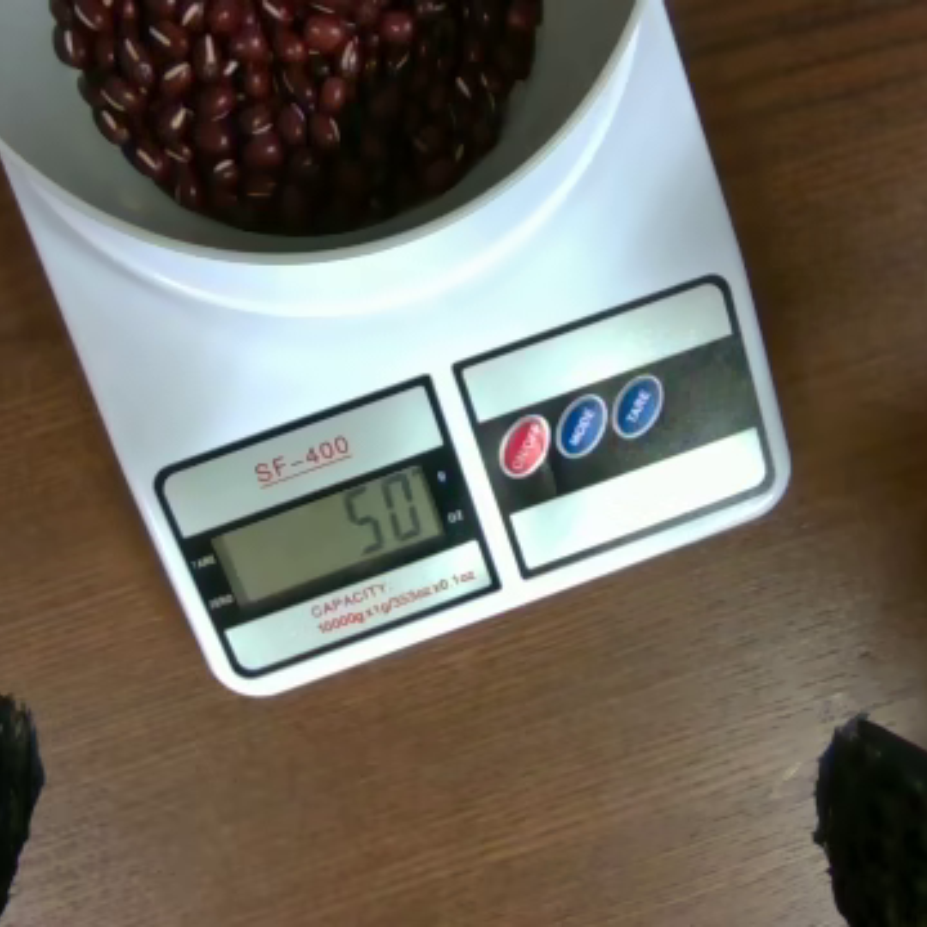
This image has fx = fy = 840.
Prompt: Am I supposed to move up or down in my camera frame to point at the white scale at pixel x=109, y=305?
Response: up

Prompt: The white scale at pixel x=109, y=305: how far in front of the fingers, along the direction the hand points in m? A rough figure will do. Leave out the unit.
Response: 0.11

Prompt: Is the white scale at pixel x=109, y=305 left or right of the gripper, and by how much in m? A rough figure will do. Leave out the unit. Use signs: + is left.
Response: +0.07

